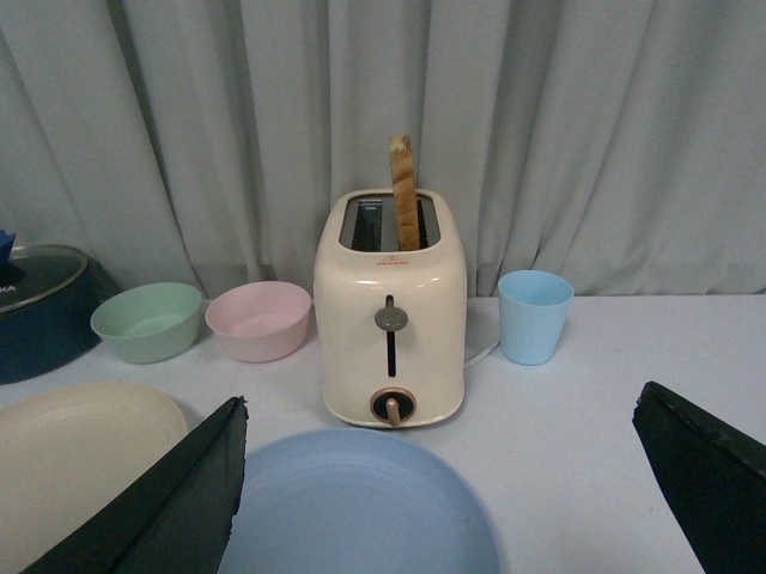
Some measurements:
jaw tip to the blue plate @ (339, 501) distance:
0.299 m
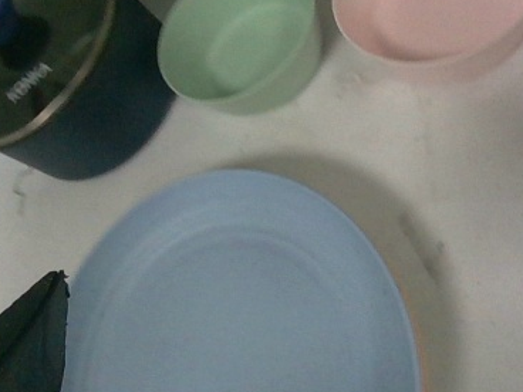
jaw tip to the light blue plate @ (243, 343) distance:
0.235 m
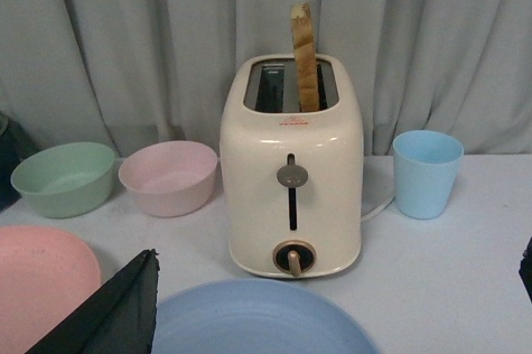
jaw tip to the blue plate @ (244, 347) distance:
0.298 m
